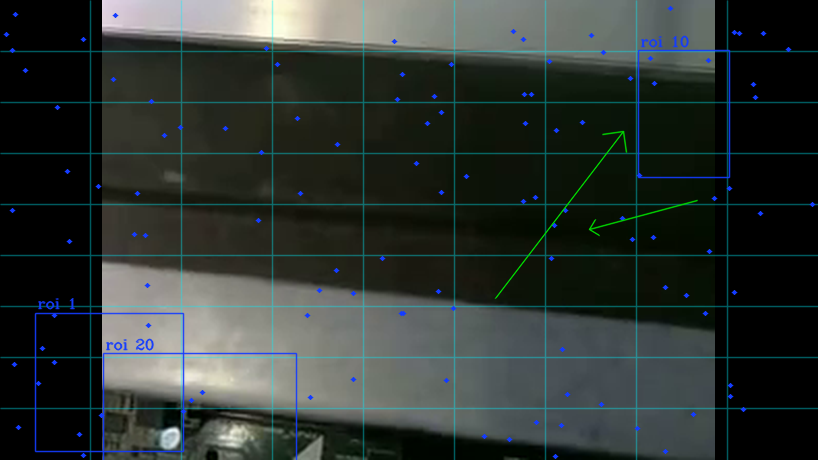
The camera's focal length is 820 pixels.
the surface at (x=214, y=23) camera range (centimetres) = 22.5
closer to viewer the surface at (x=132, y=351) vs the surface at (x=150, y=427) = surface at (x=132, y=351)
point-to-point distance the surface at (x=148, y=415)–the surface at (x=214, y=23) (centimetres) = 10.5
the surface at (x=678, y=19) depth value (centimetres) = 21.5
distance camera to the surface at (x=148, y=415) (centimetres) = 19.8
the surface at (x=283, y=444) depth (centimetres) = 19.6
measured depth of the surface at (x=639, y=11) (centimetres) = 21.6
